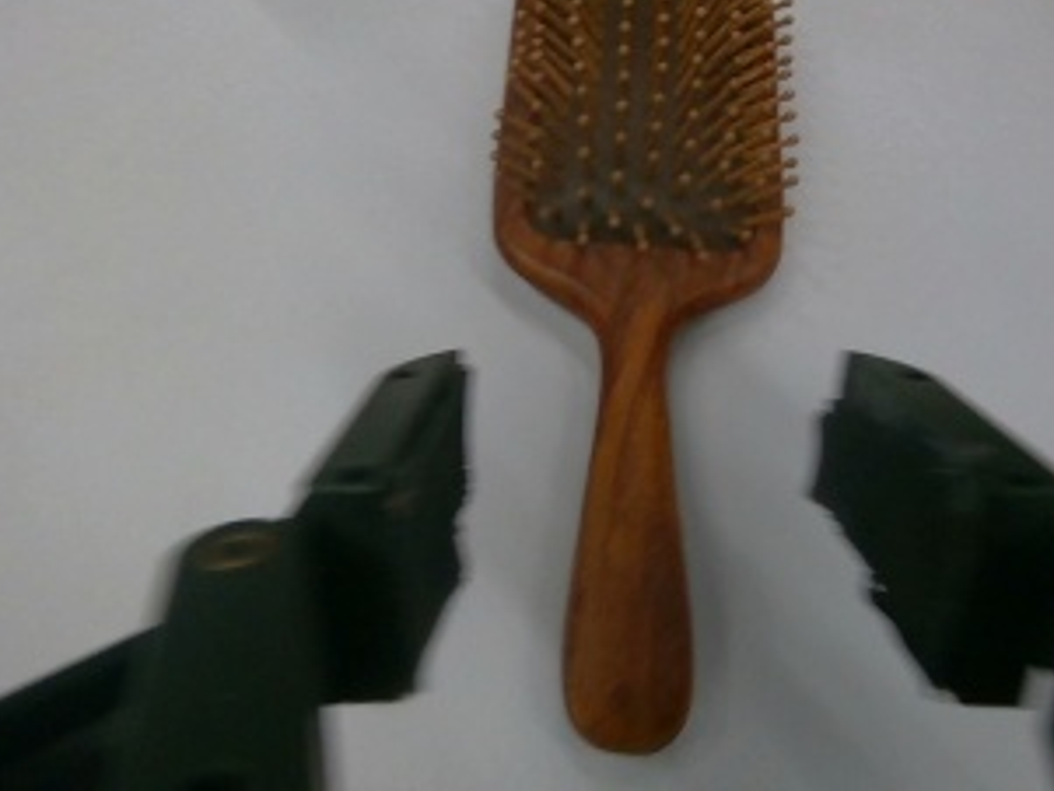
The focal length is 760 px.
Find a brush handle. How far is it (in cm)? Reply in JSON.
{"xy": [628, 628], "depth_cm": 17.4}
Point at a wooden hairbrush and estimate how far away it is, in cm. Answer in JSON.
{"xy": [642, 166], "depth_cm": 20.6}
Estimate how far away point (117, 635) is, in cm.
17.9
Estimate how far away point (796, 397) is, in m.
0.212
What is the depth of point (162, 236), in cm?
21.3
